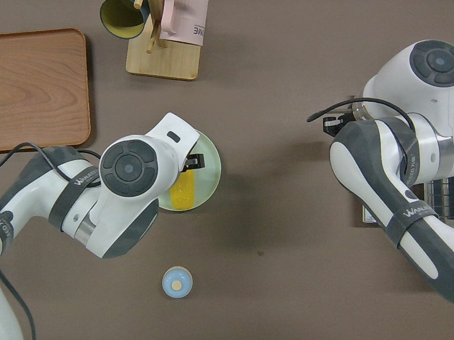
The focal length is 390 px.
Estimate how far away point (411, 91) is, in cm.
48.9
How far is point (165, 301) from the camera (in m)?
0.823
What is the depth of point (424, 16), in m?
0.886
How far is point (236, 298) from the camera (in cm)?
83.1
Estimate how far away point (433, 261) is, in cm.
40.7
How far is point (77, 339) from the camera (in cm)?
81.6
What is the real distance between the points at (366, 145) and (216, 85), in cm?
44.8
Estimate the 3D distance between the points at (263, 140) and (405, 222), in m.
0.448
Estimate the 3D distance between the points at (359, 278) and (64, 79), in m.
0.775
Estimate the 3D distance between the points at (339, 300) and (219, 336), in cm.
27.1
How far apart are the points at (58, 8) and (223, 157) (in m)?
0.506
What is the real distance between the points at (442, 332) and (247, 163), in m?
0.543
